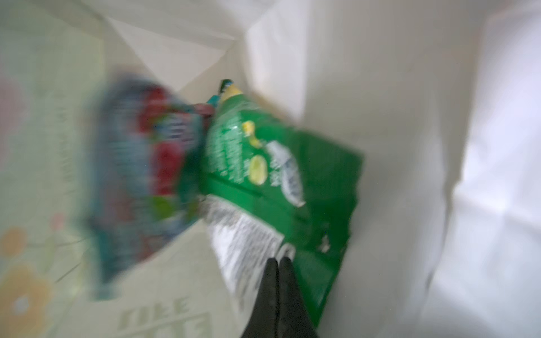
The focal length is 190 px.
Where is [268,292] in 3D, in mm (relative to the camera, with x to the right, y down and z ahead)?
(-3, 45, 69)

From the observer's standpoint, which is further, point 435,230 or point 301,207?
point 301,207

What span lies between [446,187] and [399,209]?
18 millimetres

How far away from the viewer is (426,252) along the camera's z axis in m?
0.070

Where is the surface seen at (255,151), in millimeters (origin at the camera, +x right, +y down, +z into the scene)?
(-12, -5, 102)

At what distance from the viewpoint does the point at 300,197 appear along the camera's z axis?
92 millimetres

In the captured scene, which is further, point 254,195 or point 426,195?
point 254,195

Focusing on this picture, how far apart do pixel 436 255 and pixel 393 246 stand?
0.047 feet

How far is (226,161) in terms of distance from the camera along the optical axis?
11.6cm

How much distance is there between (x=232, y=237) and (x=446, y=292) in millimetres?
101

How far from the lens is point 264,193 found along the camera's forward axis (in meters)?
0.104

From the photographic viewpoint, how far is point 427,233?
0.070 meters

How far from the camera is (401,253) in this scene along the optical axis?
77mm

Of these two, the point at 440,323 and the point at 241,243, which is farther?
the point at 241,243

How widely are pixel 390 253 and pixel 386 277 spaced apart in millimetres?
11

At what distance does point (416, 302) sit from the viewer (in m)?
0.072

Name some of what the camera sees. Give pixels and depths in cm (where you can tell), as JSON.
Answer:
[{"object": "green packet", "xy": [278, 163], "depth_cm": 9.5}, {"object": "teal-red packet", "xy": [146, 163]}]

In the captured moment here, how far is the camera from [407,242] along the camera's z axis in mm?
74
